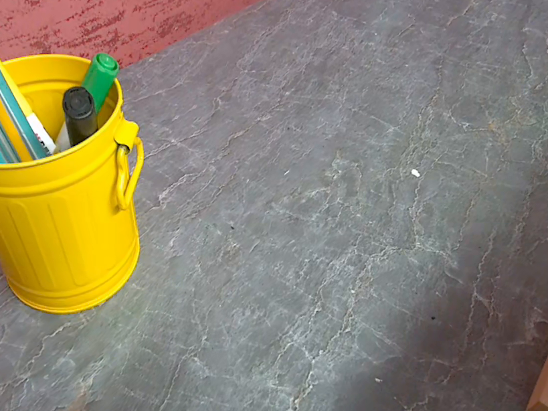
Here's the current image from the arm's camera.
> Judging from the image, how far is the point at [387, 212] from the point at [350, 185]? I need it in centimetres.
About 3.4 cm.
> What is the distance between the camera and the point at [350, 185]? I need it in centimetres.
About 36.7 cm.
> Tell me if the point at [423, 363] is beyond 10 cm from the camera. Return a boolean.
True
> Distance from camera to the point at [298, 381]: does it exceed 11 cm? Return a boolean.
True
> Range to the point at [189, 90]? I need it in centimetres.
About 43.0 cm.
